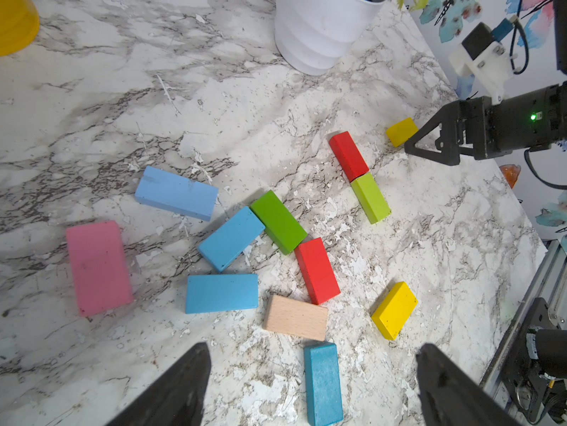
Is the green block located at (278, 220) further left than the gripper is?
Yes.
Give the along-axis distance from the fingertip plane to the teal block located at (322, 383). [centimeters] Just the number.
6.9
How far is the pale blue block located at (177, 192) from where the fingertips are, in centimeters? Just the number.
17.8
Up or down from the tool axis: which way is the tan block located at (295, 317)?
down
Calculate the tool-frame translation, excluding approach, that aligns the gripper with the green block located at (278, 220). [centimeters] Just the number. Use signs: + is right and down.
-3.5, 2.6
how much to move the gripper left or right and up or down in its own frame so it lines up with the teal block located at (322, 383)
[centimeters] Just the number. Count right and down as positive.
0.9, 13.9
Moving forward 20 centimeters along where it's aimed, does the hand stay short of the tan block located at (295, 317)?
No.
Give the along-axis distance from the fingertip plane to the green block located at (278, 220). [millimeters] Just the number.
154
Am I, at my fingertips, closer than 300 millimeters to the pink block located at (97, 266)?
Yes.
